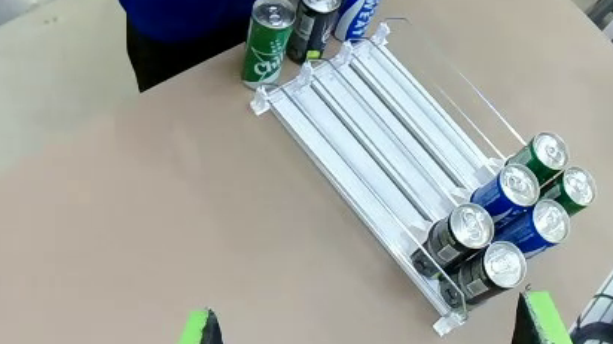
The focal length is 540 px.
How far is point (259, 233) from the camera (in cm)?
62.5
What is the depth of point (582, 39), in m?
0.959
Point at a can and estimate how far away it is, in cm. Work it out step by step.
Location: (274, 14)
Edges: (248, 37), (284, 46)
Span in the image = sqrt((284 - 248)^2 + (46 - 37)^2) = 37 px
Real span: about 4.4 cm
Distance = focal length * real span / span in the image = 540 * 4.4 / 37 = 64.2 cm
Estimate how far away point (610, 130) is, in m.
0.861
